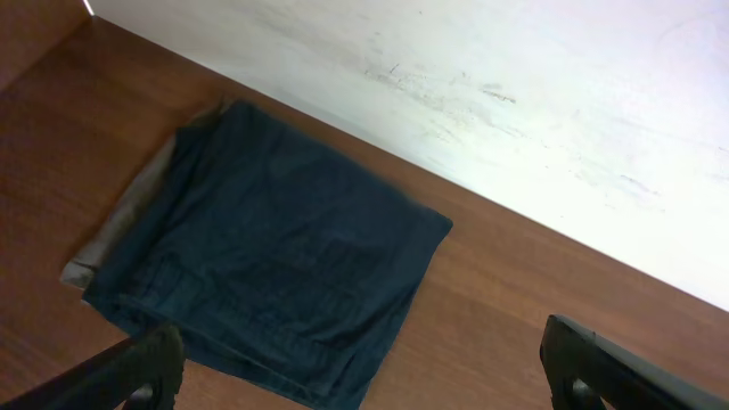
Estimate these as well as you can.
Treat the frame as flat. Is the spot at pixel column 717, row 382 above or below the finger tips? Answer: below
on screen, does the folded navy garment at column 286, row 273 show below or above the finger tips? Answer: above
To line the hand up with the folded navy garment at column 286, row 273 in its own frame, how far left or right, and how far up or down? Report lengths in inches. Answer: 3 to the left; 6 down
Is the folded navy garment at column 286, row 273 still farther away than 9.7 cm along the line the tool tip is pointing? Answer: yep
